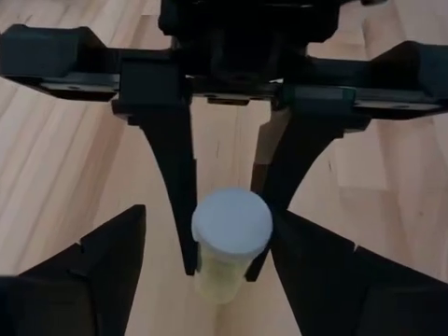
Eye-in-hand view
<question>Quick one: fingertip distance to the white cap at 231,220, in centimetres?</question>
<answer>1.1 centimetres</answer>
